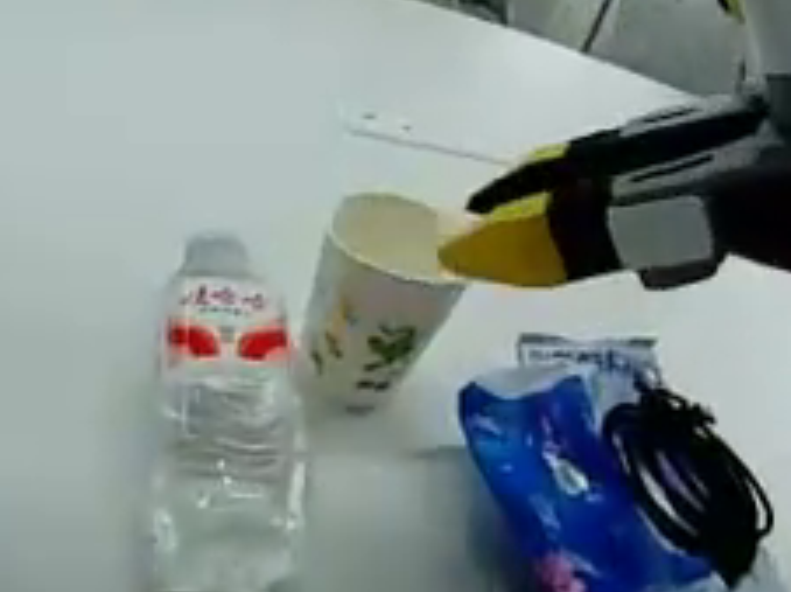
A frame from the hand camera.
Before I go further, how long is the paper cup located at 383,292, in cm? Tell me briefly. -> My estimate is 10.0 cm.
Can I get the width of the paper cup located at 383,292, in cm? Tell me briefly. -> About 5.6 cm.
I'd like to know the distance between the paper cup located at 383,292 and the blue plastic packet located at 530,415. Give it in cm. Tell me briefly. -> That's roughly 9.8 cm.
Tell me how far into the scene the paper cup located at 383,292 sits, measured from the camera. Give it in cm. Tell me briefly. -> It's roughly 29.5 cm from the lens.
please estimate depth for the blue plastic packet located at 530,415
Give it in cm. Tell me briefly. -> I'd say 33.4 cm.
